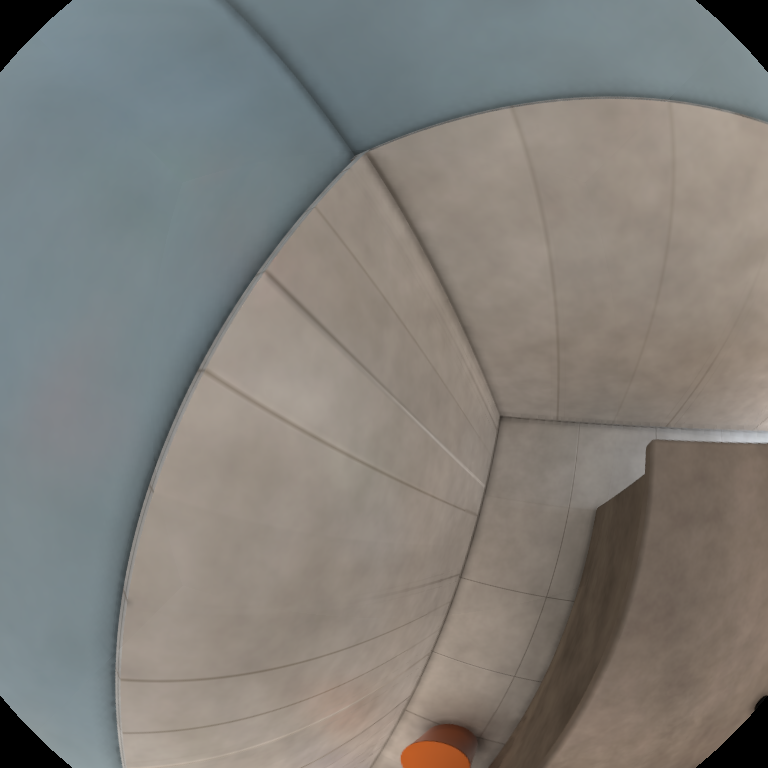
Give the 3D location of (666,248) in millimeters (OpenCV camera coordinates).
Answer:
(616, -296, 391)

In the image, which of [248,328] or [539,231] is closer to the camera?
[248,328]

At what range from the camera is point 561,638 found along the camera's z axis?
2.498 feet

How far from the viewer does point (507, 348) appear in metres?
0.96

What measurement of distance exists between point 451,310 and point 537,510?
0.99 meters

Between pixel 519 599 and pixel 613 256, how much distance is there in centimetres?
133.4

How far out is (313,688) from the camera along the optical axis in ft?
1.34

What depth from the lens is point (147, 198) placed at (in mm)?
227

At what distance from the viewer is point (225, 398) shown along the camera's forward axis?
0.32 m

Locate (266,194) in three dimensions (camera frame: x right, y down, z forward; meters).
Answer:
(-0.181, -0.292, 0.370)

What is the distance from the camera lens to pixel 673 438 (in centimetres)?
92.2

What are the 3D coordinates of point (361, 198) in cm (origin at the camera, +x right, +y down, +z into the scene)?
(-4.3, -35.6, 49.5)

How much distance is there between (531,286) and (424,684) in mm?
1737

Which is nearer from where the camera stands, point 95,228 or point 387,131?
point 95,228

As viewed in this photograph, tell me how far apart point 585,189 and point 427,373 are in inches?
22.26

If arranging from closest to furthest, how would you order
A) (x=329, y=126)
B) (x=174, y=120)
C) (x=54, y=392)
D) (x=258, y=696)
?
1. (x=54, y=392)
2. (x=174, y=120)
3. (x=258, y=696)
4. (x=329, y=126)

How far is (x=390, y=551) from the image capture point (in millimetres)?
640

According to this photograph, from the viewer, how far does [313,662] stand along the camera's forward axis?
1.368ft

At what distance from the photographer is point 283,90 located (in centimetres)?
34.0

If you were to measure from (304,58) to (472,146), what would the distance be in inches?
15.03

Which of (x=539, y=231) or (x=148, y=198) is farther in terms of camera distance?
(x=539, y=231)

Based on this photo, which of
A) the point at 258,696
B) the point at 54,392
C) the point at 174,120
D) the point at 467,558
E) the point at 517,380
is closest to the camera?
the point at 54,392

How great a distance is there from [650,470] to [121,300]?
841 mm
